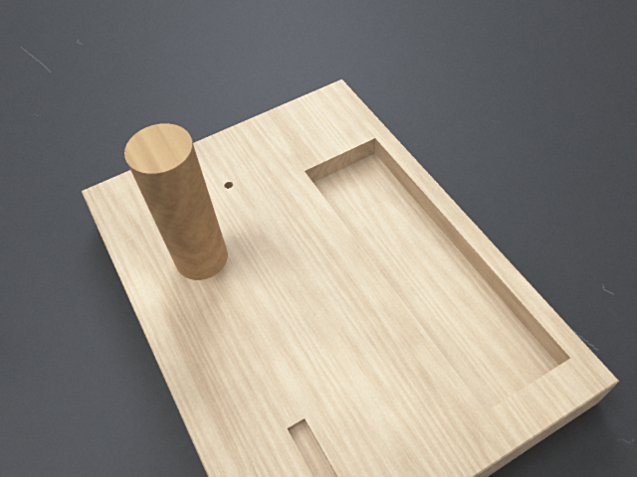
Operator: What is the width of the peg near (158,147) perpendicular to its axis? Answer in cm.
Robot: 2 cm
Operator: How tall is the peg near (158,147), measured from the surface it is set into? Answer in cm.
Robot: 7 cm
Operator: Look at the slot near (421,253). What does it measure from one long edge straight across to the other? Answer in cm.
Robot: 4 cm
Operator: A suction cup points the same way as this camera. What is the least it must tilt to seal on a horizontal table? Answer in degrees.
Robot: 35°
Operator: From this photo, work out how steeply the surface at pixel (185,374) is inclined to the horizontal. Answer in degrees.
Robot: 0°
